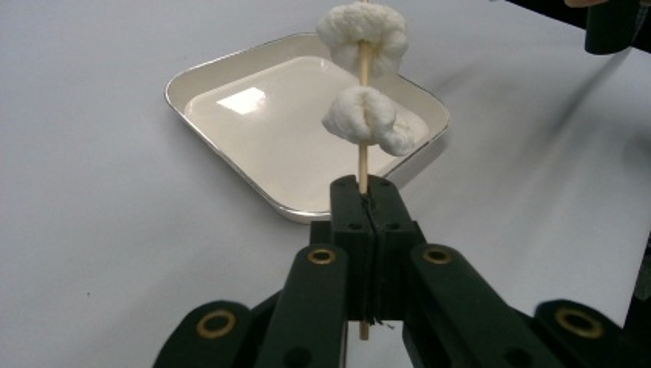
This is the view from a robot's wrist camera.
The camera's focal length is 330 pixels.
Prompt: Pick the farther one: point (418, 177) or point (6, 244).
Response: point (418, 177)

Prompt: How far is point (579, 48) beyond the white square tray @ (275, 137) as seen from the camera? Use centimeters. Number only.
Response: 16

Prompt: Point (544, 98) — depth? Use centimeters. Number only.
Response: 30

